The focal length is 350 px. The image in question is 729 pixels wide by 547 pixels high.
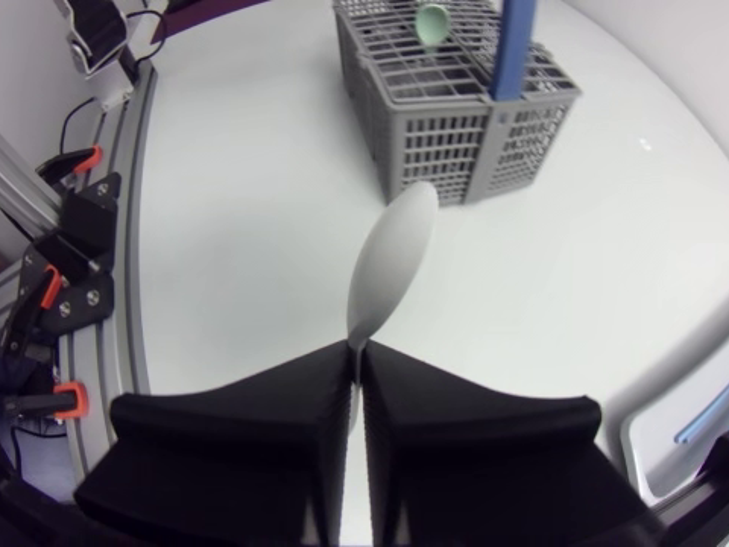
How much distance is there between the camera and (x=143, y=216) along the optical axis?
30.5 centimetres

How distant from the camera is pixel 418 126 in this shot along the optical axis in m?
0.20

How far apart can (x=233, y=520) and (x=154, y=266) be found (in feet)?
1.00

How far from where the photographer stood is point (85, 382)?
19.9 centimetres

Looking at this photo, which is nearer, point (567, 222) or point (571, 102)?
point (571, 102)

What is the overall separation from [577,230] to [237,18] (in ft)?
2.13

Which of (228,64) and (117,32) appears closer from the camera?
(117,32)

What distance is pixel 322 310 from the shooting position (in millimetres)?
258

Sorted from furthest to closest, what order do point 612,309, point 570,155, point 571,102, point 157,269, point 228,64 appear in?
point 228,64 → point 570,155 → point 157,269 → point 612,309 → point 571,102

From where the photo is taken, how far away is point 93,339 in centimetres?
21.2

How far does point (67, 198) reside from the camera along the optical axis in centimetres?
20.4

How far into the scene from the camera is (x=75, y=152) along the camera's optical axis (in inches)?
10.78

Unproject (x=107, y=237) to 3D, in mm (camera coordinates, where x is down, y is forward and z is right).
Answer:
(-28, 238, -223)

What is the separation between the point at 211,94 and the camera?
37.9 centimetres

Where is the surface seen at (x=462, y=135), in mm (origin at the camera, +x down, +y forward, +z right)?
(-90, 208, 65)

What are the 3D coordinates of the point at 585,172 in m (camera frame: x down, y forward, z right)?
(-0.105, 0.303, 0.236)

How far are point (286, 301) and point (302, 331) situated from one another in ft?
0.09

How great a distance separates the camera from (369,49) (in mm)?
215

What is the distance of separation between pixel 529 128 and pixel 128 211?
36.2 cm

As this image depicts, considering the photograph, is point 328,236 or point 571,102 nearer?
point 571,102

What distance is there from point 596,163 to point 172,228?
17.78 inches

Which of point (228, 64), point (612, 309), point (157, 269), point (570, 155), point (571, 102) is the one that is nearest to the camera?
point (571, 102)

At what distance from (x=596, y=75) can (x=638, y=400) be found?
1.536 feet
